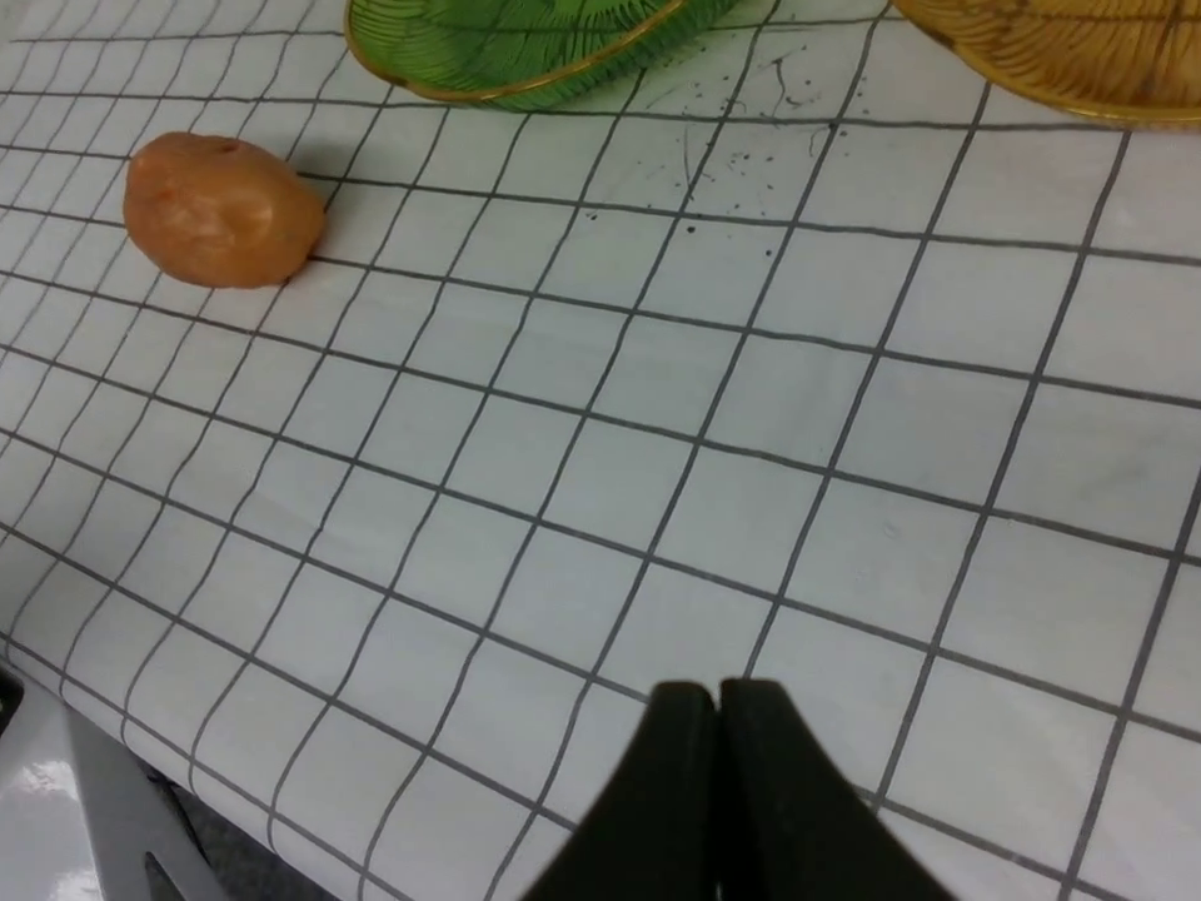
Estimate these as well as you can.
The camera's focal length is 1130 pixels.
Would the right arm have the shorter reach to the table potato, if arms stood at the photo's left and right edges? No
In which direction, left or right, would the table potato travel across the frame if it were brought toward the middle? Right
